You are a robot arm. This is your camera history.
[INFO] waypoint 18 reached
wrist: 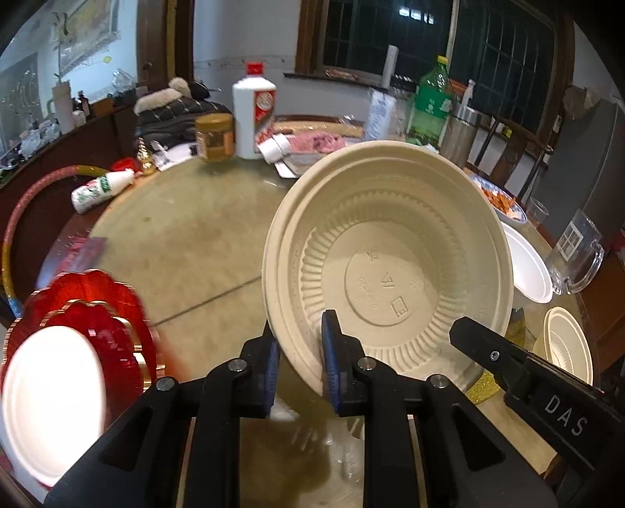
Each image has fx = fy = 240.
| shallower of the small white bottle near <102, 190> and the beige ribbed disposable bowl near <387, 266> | beige ribbed disposable bowl |
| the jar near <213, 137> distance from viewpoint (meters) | 0.367 |
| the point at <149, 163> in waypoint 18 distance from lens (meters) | 0.423 |
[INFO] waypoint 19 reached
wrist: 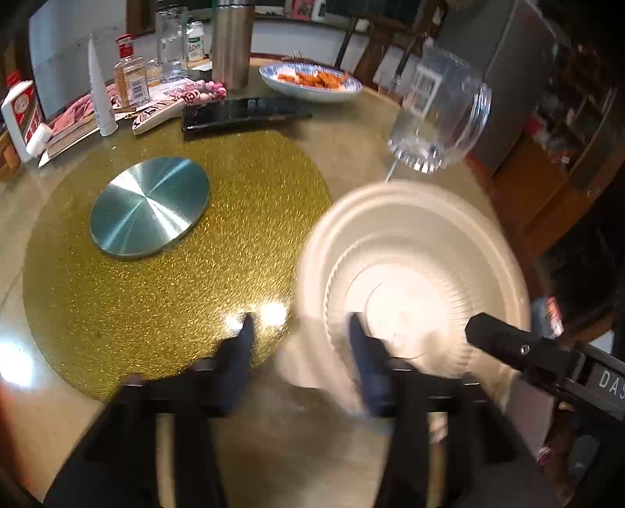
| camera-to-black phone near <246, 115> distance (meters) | 0.251 |
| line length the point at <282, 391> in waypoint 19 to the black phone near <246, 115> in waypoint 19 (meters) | 0.286 |
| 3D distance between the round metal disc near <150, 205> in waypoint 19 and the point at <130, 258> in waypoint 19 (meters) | 0.051 |
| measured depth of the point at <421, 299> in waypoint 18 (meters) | 0.145 |
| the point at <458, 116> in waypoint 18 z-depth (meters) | 0.334 |
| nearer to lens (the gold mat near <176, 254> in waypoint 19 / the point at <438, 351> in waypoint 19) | point at <438, 351> in waypoint 19 |
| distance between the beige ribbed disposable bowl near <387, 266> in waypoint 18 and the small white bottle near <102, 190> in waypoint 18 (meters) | 0.491 |
